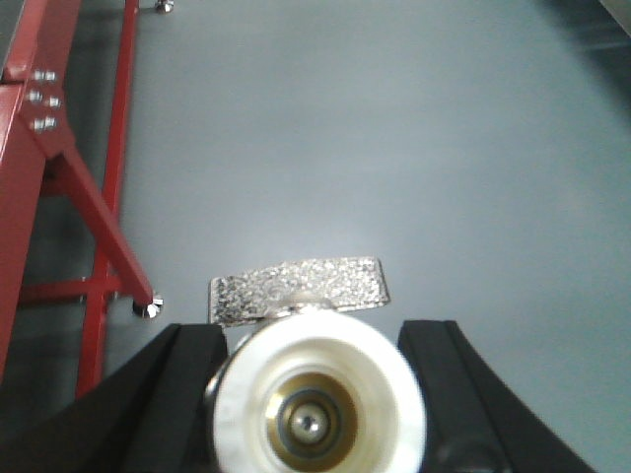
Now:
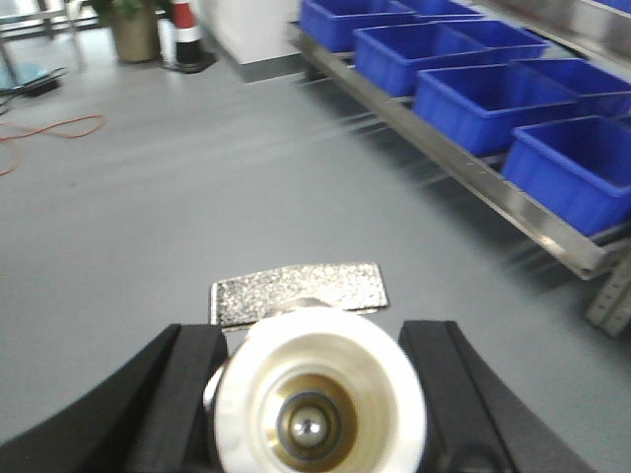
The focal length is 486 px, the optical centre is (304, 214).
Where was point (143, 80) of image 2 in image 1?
out of view
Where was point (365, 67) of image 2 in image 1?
out of view
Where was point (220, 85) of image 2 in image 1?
out of view
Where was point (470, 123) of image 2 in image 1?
out of view
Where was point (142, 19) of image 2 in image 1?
out of view
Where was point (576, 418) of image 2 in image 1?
[557, 279]
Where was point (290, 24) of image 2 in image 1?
out of view
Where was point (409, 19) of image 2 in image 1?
out of view
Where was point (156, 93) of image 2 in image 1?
out of view
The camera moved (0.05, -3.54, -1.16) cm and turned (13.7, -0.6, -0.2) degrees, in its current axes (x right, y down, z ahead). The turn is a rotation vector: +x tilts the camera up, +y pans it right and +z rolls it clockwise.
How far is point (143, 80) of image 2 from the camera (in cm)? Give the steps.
Match in image 1: out of view, so can't triangulate
Depth by eye ≈ 259.6 cm
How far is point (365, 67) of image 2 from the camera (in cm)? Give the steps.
Match in image 1: out of view, so can't triangulate
Depth by eye ≈ 204.0 cm
